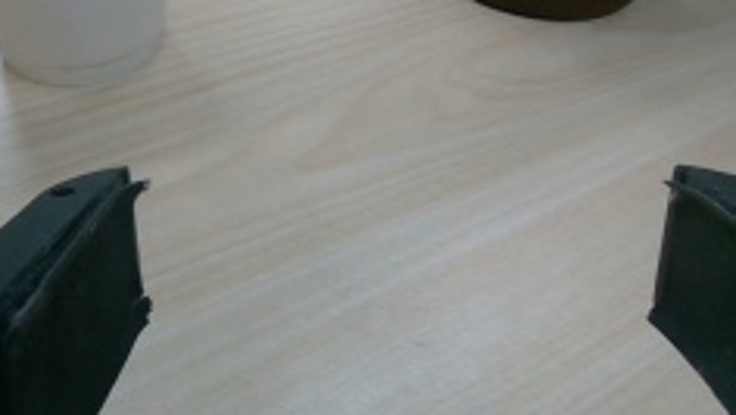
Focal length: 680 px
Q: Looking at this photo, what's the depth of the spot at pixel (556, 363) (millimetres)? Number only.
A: 177
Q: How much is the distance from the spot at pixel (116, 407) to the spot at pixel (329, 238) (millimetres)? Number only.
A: 71
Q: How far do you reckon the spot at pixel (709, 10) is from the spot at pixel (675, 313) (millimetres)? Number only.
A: 275
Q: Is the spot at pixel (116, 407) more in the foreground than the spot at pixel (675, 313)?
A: No
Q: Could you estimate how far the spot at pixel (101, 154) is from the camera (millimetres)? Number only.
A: 206
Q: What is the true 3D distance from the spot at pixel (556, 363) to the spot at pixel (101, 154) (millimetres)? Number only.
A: 144
